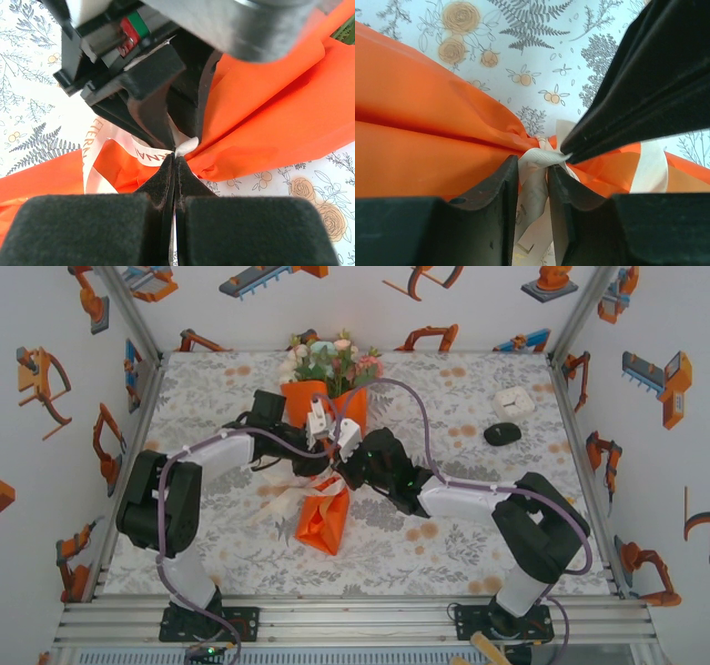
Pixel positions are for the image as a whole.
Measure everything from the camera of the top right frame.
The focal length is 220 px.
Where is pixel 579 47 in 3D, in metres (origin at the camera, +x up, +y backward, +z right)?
(0.096, -0.242, 0.055)

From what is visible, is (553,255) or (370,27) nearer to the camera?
(553,255)

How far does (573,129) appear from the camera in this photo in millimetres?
113

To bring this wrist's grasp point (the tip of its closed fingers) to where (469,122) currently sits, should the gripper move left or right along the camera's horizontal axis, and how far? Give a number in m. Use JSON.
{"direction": "left", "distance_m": 0.041}

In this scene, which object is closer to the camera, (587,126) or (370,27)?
(587,126)

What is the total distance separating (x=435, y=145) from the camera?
13.1 centimetres

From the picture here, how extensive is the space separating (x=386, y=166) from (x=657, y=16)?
15.0 cm

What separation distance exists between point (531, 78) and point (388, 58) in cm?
13.0

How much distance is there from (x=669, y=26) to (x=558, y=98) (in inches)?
6.82

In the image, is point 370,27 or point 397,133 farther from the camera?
point 370,27

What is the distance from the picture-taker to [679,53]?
0.058 meters

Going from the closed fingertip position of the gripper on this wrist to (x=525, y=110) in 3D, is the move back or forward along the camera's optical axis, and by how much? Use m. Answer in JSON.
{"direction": "forward", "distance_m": 0.074}

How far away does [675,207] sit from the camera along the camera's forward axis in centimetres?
3.2

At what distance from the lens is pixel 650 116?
0.074 metres

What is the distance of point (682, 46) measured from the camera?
0.057 meters

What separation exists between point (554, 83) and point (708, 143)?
0.601 ft

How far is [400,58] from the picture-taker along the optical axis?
0.143 meters

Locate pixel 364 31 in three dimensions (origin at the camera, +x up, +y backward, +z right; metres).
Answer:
(0.071, -0.151, -0.116)

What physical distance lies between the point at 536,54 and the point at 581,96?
67 mm

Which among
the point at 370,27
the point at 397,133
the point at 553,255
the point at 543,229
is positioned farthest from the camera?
the point at 370,27

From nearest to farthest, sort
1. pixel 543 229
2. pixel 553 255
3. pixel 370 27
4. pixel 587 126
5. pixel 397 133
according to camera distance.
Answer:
1. pixel 587 126
2. pixel 397 133
3. pixel 543 229
4. pixel 553 255
5. pixel 370 27

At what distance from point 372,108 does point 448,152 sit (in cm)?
5.1

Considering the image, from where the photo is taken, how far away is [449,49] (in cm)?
22.6

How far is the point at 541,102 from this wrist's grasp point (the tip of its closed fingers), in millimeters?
93

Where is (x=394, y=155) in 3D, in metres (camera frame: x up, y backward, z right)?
(-0.013, -0.121, -0.077)

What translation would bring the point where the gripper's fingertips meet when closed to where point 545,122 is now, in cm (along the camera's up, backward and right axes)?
(3.0, -7.4, 1.4)

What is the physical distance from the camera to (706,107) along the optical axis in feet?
0.204
